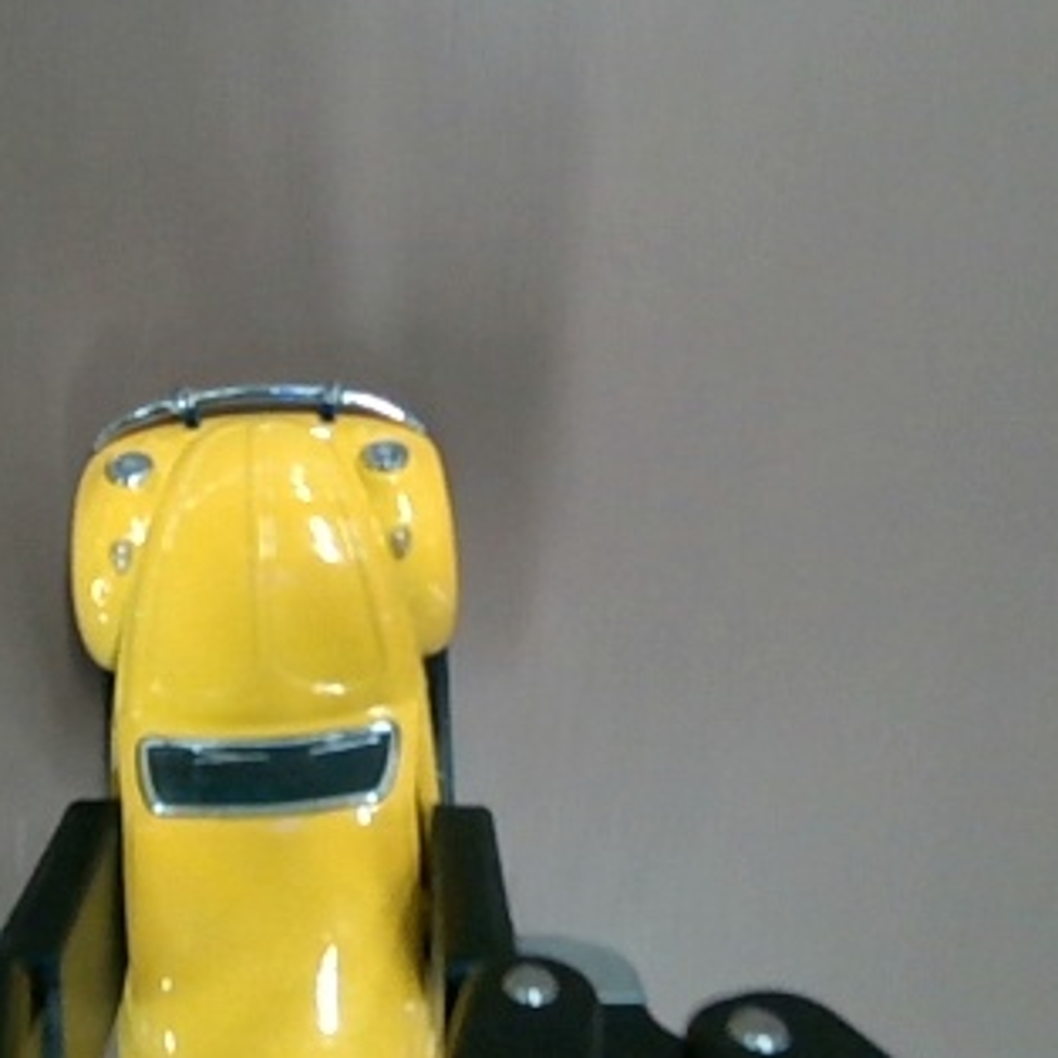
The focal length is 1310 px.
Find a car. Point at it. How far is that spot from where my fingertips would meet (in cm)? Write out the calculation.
Where the fingertips would meet: pixel (286, 880), depth: about 16.4 cm
Car: pixel (264, 527), depth: about 14.5 cm
Ahead = object depth - fingertip depth = 14.5 - 16.4 = -1.9 cm
Right of the fingertips: about -0.1 cm
Down from the fingertips: about -4.6 cm
Total distance = sqrt(ahead^2 + right^2 + down^2) = sqrt((-1.9)^2 + (-0.1)^2 + (-4.6)^2) = 5.0 cm
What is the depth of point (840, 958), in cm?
18.9
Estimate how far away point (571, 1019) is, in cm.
11.2
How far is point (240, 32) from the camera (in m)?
0.17
